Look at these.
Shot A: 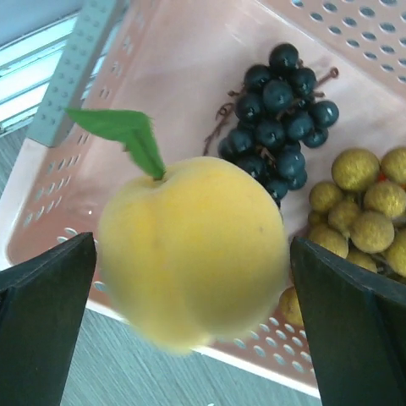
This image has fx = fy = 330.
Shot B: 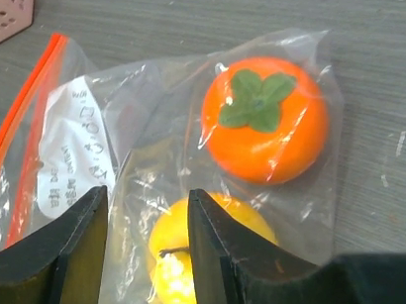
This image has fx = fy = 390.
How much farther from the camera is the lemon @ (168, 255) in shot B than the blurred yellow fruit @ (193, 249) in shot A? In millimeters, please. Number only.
100
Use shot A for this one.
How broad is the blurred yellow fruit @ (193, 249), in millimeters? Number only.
76
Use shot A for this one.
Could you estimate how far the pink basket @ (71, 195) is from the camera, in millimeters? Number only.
226
